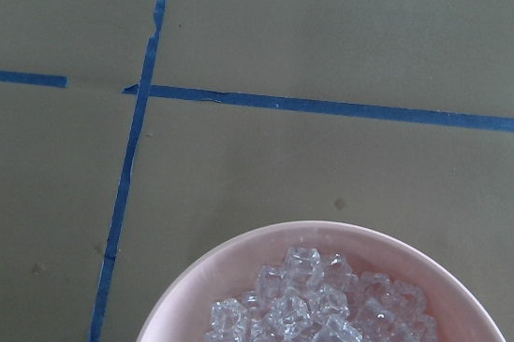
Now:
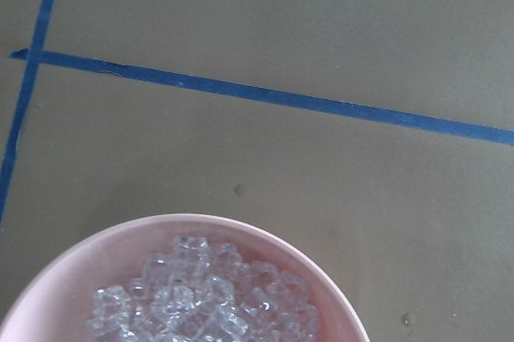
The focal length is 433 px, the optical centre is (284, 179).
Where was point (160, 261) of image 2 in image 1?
[272, 273]
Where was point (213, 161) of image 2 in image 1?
[313, 177]
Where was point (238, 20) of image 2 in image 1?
[329, 41]
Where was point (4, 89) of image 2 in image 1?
[118, 122]
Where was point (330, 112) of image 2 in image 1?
[427, 122]
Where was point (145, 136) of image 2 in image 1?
[246, 157]
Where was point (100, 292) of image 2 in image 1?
[218, 304]
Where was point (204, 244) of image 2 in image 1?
[315, 254]
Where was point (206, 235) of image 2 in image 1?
[316, 246]
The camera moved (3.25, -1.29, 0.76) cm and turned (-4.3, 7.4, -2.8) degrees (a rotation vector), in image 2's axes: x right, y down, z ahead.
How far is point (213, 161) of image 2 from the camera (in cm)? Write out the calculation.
In image 1: (313, 177)
Lens distortion: small
With the camera's turn undone = (313, 177) rotated by (4.3, -7.4, 2.8) degrees = (258, 144)
Parallax in x = 258 - 213 = 45 px
Pixels from centre = 258 - 284 = -26 px
Depth = (focal length × move right - pixels from centre × move ahead) / parallax = (433 × 3.25 - (-26) × 0.76) / 45 = (1407.25 - (-19.76)) / 45 = 1427.01 / 45 = 31.7 cm
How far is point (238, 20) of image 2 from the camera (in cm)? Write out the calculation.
In image 1: (329, 41)
Lens distortion: small
With the camera's turn undone = (329, 41) rotated by (4.3, -7.4, 2.8) degrees = (281, 6)
Parallax in x = 281 - 238 = 43 px
Pixels from centre = 281 - 284 = -3 px
Depth = (focal length × move right - pixels from centre × move ahead) / parallax = (433 × 3.25 - (-3) × 0.76) / 43 = (1407.25 - (-2.28)) / 43 = 1409.53 / 43 = 32.8 cm
